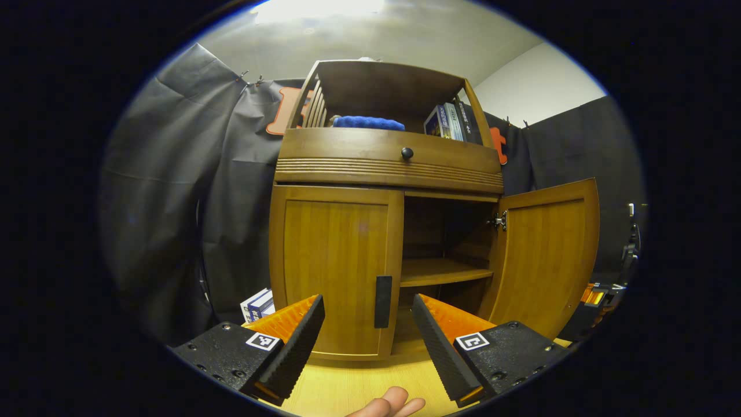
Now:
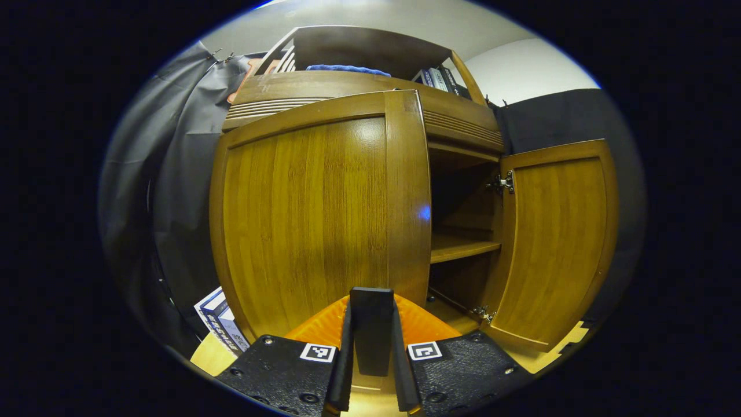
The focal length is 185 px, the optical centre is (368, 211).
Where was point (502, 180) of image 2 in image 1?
[498, 219]
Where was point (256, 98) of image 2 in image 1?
[298, 154]
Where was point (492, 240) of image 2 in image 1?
[488, 268]
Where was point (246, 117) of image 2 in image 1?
[294, 172]
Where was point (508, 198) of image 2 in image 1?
[501, 234]
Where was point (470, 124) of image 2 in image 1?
[471, 171]
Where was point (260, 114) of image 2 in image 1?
[305, 171]
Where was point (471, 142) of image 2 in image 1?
[469, 189]
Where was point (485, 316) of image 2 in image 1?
hidden
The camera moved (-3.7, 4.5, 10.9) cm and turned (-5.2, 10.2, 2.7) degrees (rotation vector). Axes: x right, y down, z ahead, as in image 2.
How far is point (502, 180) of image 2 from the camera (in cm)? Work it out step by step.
In image 1: (498, 219)
Lens distortion: too large to triangulate
Depth by eye ≈ 30.5 cm
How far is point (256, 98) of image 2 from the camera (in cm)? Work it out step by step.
In image 1: (298, 154)
Lens distortion: too large to triangulate
Depth by eye ≈ 19.3 cm
